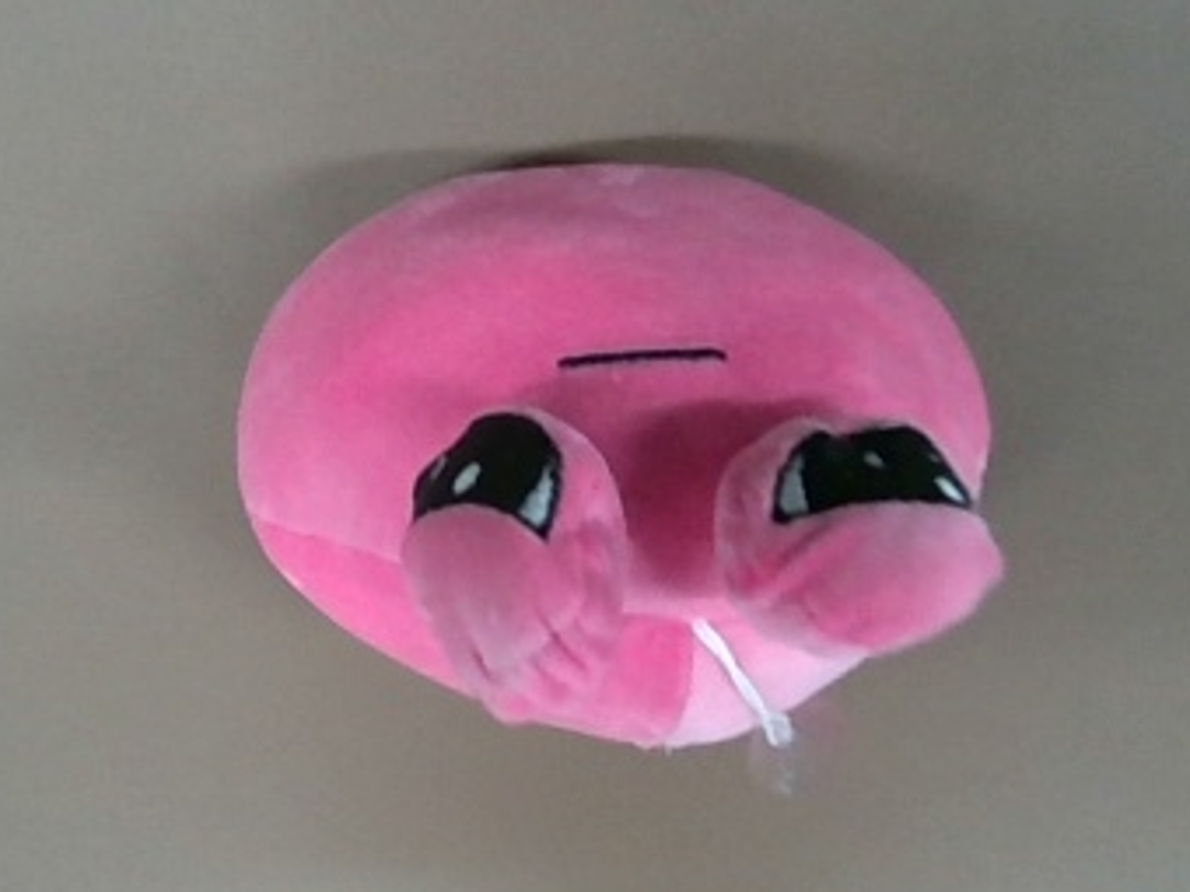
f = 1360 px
Edge to edge, how wide is the small pale pink plush located at (614, 439)? Use centimeters.
Answer: Approximately 18.2 centimetres
Let me know the depth of the small pale pink plush located at (614, 439). Use centimeters.
Answer: Approximately 28.0 centimetres
